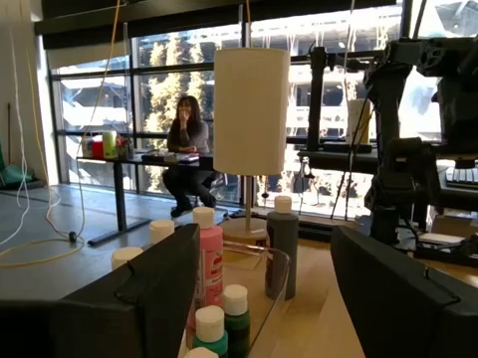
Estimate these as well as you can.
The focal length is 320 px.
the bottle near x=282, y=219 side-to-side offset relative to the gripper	right 5.9 centimetres
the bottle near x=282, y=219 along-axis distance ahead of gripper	34.0 centimetres
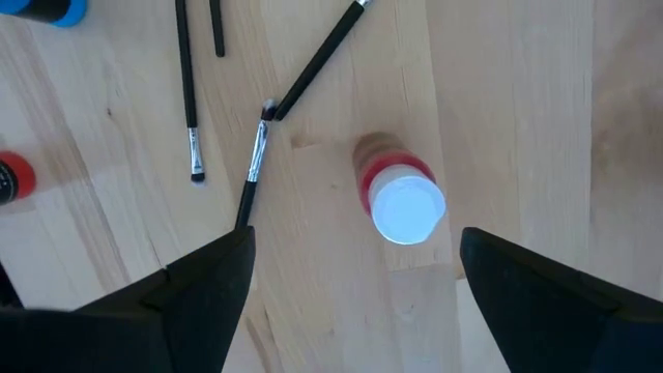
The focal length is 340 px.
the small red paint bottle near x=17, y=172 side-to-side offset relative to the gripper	left 21.3 centimetres
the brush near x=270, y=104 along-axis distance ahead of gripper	11.7 centimetres
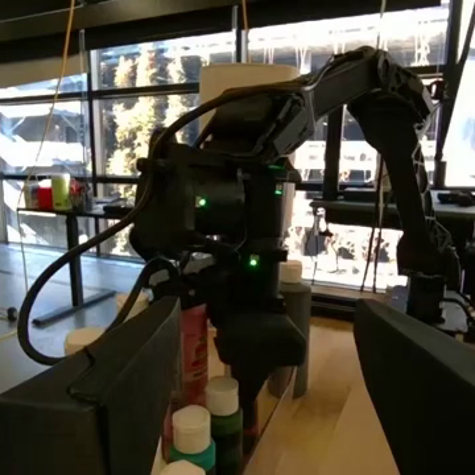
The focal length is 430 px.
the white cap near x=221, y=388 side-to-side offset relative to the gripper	left 1.6 centimetres
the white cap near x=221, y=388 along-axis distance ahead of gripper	18.5 centimetres
